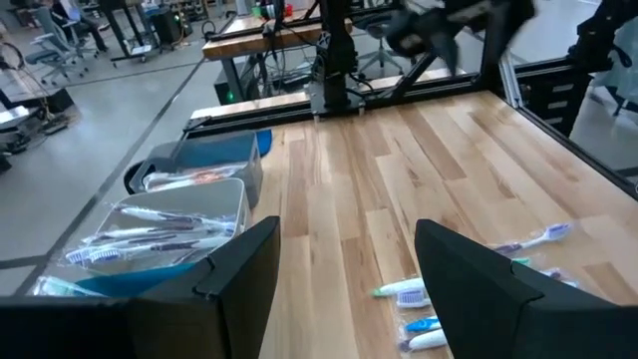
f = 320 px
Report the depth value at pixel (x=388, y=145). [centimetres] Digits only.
64.1
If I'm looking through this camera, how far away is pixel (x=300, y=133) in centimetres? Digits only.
73.7
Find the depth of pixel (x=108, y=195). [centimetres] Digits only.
228.9
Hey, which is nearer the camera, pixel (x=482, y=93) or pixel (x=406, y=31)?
pixel (x=406, y=31)
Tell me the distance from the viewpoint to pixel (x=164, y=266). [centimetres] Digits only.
38.2
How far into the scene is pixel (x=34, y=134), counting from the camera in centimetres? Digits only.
339.5
